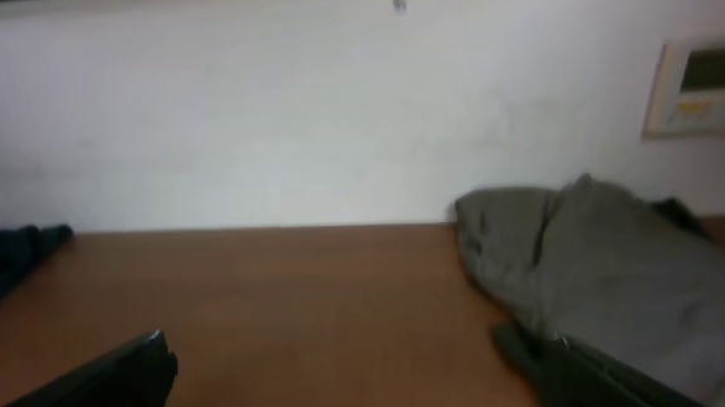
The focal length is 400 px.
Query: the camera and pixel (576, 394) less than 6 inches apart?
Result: Yes
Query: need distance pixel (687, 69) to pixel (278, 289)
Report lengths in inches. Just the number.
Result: 24.1
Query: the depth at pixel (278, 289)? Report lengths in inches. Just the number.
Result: 21.2
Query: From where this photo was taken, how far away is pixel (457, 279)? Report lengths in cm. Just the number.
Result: 52.7
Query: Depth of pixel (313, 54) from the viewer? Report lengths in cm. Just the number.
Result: 56.7
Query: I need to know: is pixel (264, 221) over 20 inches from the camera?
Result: Yes
